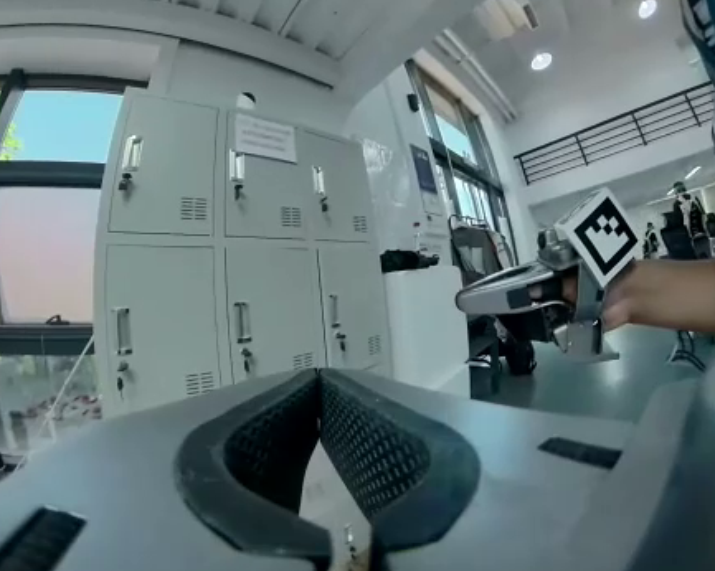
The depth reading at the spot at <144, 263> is 46.6 cm.
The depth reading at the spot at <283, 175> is 74.0 cm.
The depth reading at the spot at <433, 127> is 320.9 cm.
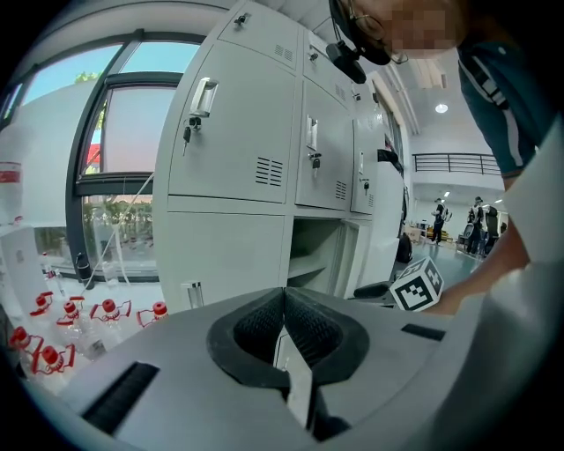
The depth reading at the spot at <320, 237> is 62.8 cm.
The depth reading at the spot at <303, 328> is 7.6 cm.
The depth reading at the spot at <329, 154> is 40.7 cm.
